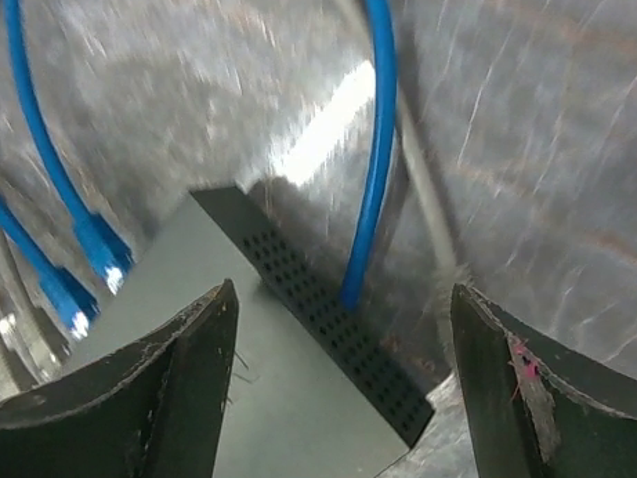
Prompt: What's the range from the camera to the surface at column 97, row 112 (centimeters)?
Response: Roughly 21.4 cm

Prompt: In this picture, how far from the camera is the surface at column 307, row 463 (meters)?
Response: Roughly 0.164 m

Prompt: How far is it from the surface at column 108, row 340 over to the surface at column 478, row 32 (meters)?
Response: Roughly 0.157 m

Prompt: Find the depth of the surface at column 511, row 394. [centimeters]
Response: Roughly 9.4 cm

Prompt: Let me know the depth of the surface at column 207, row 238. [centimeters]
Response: Roughly 16.5 cm

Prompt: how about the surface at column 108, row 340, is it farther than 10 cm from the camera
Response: Yes

